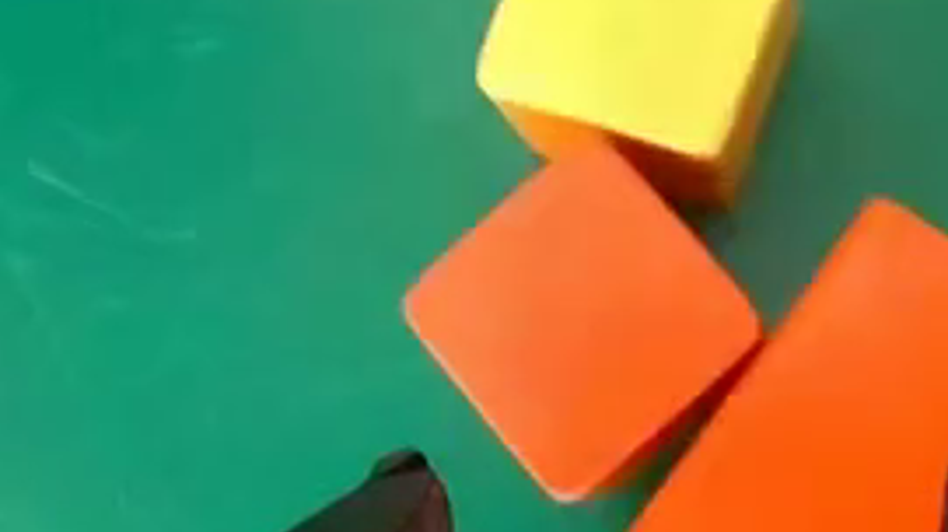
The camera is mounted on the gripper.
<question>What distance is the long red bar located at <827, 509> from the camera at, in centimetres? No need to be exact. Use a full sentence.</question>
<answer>Measured from the camera, the long red bar located at <827, 509> is 11cm away.</answer>
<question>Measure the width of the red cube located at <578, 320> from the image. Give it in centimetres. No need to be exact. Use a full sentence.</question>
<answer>The breadth of the red cube located at <578, 320> is about 3cm.</answer>
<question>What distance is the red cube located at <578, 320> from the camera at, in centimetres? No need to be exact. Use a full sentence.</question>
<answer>In this image, the depth of the red cube located at <578, 320> is roughly 12cm.</answer>
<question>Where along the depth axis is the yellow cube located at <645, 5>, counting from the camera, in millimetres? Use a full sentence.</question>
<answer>From the lens, the yellow cube located at <645, 5> is about 119mm away.</answer>
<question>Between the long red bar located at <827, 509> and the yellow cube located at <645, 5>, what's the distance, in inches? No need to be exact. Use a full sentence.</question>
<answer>distance from the long red bar located at <827, 509> to the yellow cube located at <645, 5> is roughly 2in</answer>
